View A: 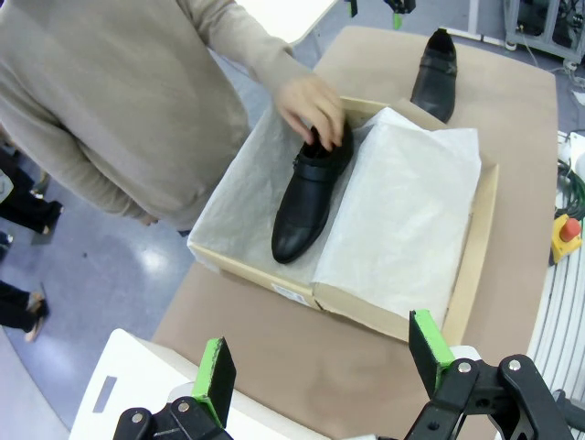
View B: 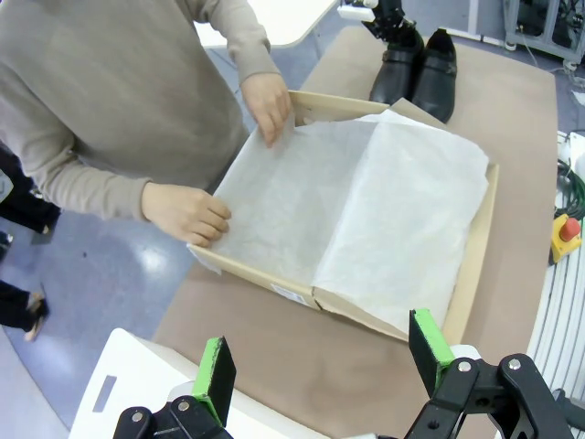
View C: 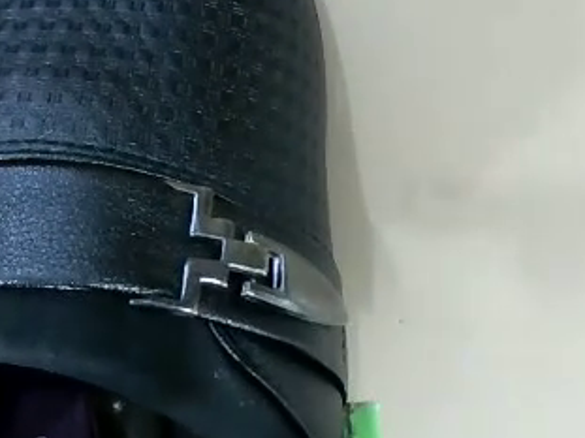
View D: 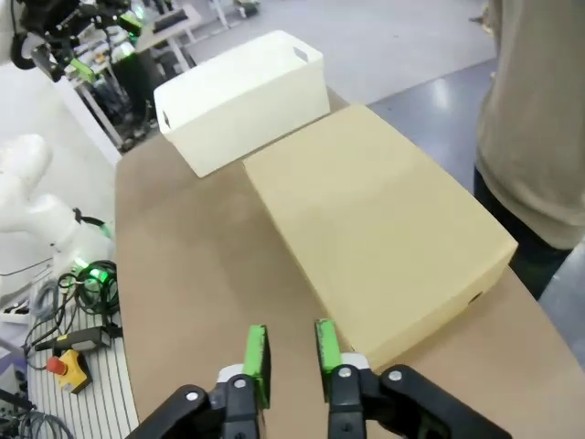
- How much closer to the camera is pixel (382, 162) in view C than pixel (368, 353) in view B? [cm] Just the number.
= 28.7
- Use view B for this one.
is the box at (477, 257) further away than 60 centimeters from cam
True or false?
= false
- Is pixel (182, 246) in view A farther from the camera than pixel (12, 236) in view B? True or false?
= false
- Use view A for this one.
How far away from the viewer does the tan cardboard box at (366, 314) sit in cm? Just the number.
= 41.9
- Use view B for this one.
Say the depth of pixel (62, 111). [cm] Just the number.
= 43.1
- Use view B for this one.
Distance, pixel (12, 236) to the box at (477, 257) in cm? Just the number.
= 363.1
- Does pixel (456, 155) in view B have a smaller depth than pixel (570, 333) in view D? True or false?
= true
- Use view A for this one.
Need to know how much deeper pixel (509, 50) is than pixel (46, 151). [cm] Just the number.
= 127.7
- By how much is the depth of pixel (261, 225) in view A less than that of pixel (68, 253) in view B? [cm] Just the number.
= 145.5
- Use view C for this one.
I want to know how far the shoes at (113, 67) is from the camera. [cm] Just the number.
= 10.6
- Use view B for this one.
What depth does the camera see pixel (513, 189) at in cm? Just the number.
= 51.1
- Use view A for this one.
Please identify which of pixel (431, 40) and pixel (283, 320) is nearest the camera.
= pixel (283, 320)
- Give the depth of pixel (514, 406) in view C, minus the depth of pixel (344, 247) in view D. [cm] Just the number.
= -17.6
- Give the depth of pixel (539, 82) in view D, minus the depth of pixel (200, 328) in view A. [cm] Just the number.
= -19.2
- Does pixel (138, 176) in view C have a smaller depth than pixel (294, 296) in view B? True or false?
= true
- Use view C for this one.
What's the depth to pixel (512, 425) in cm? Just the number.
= 19.1
